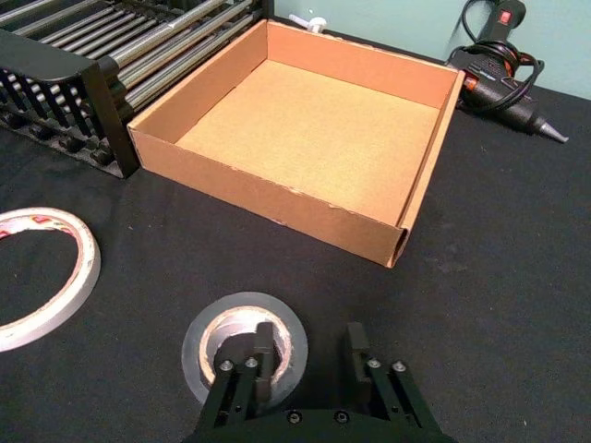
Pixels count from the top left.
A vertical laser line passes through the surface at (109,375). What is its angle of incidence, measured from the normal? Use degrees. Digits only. 0
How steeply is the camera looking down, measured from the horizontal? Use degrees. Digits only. 51
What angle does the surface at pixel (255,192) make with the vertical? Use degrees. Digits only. 1
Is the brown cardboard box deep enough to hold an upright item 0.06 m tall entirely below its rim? no
